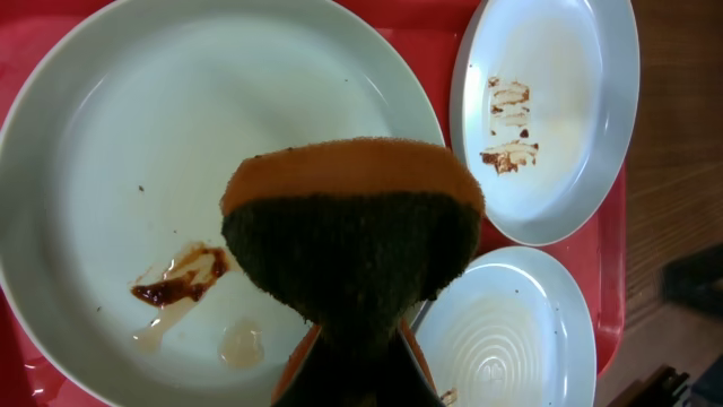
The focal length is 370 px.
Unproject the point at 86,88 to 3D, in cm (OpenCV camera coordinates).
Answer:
(-9.7, -4.1, 12.8)

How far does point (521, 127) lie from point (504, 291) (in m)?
0.111

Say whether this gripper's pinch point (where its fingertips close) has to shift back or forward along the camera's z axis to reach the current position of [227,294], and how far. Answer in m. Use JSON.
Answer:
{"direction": "forward", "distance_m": 0.066}

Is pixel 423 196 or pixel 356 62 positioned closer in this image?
pixel 423 196

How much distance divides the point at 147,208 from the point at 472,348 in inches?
8.05

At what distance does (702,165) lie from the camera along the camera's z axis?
42.8cm

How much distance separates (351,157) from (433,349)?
184 mm

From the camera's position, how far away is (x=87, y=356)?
0.129m

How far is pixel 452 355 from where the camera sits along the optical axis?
0.228 metres

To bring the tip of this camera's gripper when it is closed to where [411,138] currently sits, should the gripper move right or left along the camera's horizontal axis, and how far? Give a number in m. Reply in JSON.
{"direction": "right", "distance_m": 0.027}

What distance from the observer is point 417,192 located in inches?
2.57

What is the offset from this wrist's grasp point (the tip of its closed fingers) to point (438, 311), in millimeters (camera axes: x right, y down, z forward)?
(46, 30, 122)

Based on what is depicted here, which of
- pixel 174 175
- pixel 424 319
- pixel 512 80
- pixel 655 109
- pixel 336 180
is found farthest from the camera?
pixel 655 109

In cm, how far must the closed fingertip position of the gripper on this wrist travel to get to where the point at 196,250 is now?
9.1

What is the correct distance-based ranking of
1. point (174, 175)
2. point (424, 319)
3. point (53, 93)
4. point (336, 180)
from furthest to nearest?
point (424, 319), point (174, 175), point (53, 93), point (336, 180)

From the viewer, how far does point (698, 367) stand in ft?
1.570

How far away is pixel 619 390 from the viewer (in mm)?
371

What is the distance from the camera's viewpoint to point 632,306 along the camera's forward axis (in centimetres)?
37.0

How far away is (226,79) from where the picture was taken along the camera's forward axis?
15.5 cm

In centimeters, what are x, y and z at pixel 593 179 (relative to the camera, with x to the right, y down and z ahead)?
(18.0, -2.0, 28.2)

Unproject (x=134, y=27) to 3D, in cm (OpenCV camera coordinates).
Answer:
(-7.9, -6.2, 12.6)

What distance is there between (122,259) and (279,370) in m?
0.086

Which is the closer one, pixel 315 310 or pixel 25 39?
pixel 315 310

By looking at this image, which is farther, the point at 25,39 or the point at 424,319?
the point at 424,319

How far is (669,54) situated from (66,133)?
49.4 centimetres

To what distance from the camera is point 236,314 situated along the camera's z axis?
0.164 meters
